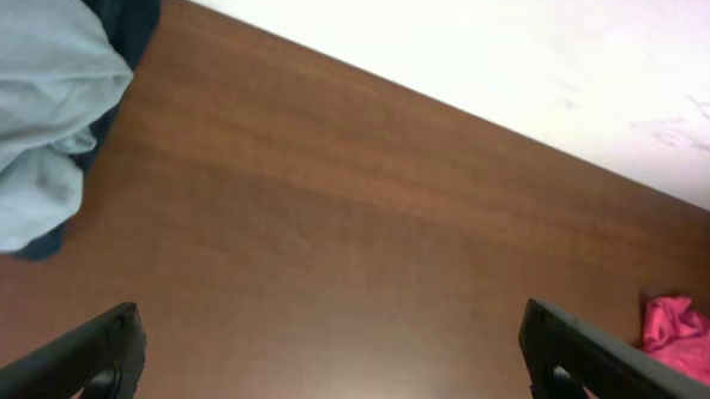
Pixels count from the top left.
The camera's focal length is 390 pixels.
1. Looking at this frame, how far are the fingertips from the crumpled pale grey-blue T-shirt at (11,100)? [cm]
27.3 cm
